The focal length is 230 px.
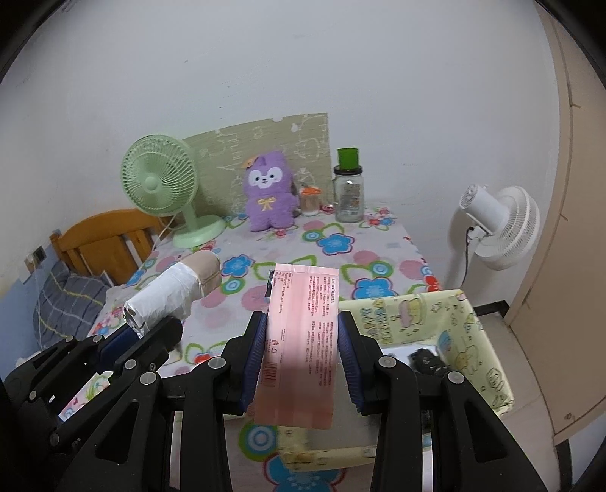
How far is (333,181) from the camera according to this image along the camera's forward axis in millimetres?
563

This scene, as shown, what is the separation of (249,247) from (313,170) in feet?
1.00

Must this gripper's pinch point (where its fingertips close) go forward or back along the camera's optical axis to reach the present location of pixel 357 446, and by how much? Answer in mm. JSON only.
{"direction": "forward", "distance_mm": 49}

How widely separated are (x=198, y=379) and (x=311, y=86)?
0.69 meters

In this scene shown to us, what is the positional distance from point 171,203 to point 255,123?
324 millimetres

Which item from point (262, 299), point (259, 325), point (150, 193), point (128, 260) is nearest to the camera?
point (259, 325)

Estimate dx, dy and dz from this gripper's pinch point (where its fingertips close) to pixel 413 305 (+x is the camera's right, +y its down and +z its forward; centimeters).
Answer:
(12.1, 1.3, 10.1)

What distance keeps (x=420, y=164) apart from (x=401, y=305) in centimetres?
59.0

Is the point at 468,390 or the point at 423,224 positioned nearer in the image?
the point at 468,390

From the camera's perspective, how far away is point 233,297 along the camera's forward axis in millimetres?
411

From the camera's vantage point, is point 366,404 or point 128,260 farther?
point 128,260

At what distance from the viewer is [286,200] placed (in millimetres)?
591

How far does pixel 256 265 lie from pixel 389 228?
328 millimetres

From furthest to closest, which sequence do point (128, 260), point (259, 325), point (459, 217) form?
1. point (128, 260)
2. point (459, 217)
3. point (259, 325)

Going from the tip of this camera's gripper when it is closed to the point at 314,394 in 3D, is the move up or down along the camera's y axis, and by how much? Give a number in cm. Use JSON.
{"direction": "down", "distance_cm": 3.0}

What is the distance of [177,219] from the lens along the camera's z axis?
747 mm

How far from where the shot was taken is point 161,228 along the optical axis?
2.358ft

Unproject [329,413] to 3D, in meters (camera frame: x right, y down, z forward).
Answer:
(0.014, 0.077, 0.097)

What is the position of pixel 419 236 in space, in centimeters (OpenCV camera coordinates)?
(42.9, -8.3, 76.7)

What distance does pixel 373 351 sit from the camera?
0.09m

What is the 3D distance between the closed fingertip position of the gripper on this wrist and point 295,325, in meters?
0.01

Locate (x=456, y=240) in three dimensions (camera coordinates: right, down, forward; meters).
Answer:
(0.612, -0.075, 0.768)

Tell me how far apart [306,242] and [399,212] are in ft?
1.25

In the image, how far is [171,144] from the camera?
414mm

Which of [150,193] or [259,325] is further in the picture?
[150,193]

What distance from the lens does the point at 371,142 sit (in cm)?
59.9

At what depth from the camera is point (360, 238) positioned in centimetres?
52.3
